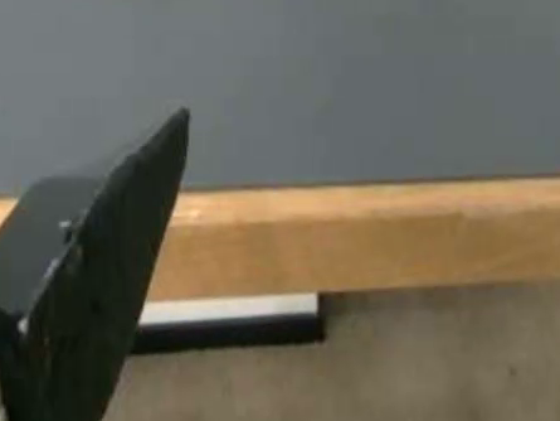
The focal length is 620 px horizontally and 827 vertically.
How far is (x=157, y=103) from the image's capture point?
20.2cm

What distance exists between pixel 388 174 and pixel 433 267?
2.4 cm

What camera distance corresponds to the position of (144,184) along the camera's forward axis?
11.1 centimetres

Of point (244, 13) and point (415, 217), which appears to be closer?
point (415, 217)

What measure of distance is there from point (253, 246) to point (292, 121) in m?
0.036

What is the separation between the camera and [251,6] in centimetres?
24.4

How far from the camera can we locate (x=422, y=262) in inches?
6.85

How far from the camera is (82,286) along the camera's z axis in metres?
0.093

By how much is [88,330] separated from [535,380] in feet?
3.681

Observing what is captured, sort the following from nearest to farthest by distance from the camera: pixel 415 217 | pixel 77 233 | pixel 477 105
pixel 77 233
pixel 415 217
pixel 477 105

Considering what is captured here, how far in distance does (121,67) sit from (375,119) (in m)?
0.089

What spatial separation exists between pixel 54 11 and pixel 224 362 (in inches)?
38.05

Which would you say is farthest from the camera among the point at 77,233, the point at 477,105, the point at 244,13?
the point at 244,13

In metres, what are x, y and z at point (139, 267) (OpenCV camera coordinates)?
(-0.024, 0.007, 0.111)

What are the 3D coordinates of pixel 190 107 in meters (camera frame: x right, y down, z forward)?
(-0.028, -0.025, 0.201)

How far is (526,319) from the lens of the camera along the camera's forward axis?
1176 mm

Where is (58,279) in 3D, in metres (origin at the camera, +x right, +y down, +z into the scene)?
(-0.029, 0.007, 0.088)

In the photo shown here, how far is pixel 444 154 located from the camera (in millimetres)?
179

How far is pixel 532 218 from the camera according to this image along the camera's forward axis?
0.167 meters

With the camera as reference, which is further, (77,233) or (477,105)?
(477,105)

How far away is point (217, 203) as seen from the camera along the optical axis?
0.569 feet
